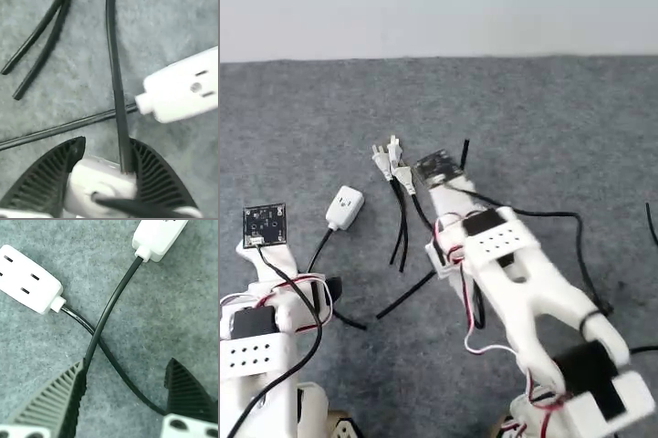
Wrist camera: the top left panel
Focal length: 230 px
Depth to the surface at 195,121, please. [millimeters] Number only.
159
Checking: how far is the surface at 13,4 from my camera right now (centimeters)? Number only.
14.7
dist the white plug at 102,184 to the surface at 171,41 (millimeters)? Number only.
103
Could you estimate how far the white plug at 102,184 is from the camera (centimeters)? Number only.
9.3
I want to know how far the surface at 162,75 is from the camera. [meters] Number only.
0.133
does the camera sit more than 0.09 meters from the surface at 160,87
yes
